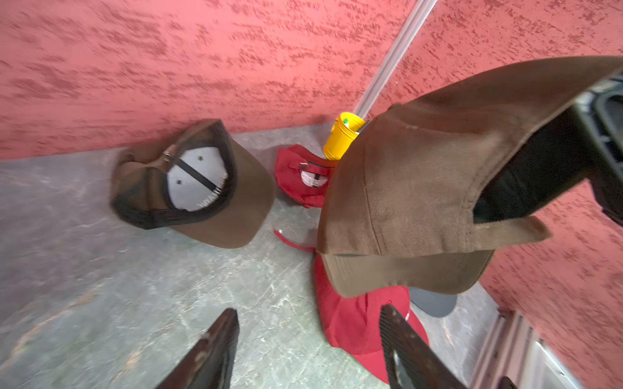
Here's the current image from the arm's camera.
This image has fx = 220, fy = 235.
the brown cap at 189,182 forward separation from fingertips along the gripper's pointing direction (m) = 0.333
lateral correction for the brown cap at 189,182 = left
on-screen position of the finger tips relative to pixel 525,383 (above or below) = above
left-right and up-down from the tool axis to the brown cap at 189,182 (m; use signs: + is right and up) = [-0.237, -0.091]
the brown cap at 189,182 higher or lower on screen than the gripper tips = higher
